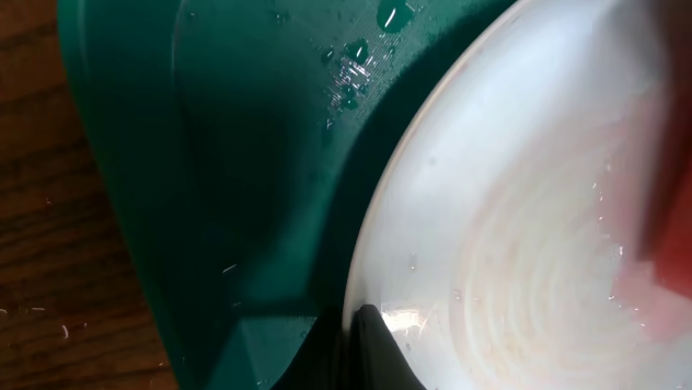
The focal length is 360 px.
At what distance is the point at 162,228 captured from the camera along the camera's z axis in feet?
0.280

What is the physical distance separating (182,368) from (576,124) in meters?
0.126

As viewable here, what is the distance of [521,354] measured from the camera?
0.116m

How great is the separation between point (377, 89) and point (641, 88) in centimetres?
7.7

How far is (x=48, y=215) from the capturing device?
0.088m

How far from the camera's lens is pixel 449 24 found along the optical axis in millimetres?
88

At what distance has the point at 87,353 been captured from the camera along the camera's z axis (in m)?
0.098

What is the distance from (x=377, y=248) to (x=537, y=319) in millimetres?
63

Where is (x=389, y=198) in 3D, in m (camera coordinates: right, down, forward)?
(0.011, 0.001, 0.091)

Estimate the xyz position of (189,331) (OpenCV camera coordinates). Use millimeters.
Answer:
(-40, 35, 91)

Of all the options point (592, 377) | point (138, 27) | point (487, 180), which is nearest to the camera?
point (138, 27)

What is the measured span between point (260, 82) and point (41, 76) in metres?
0.049

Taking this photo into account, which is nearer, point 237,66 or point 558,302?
point 237,66

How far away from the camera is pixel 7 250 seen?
0.088 meters

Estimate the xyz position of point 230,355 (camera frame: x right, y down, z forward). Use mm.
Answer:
(-32, 44, 98)

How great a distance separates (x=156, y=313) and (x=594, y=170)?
12.8 centimetres

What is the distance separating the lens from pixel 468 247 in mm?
99

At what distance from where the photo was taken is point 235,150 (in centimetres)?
8.7

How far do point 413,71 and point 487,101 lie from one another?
2.0 centimetres

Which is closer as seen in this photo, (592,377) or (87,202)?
(87,202)

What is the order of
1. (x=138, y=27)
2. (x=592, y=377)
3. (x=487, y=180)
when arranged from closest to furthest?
(x=138, y=27) < (x=487, y=180) < (x=592, y=377)

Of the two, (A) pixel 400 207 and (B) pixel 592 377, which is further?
(B) pixel 592 377

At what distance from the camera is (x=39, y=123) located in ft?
0.271
